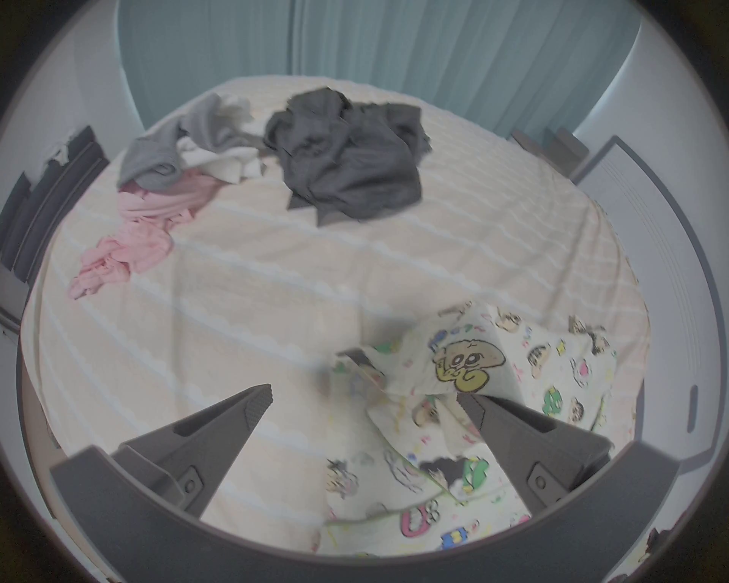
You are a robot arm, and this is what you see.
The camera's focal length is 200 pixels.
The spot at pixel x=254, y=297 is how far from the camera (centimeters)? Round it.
20 centimeters
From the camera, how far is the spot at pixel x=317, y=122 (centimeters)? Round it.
21 centimeters
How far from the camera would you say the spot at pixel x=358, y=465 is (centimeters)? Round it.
14 centimeters
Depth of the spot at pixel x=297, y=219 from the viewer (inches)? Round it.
10 inches
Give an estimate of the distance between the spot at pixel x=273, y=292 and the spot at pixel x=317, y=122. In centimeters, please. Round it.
23 centimeters
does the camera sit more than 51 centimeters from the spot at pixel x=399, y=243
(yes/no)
no
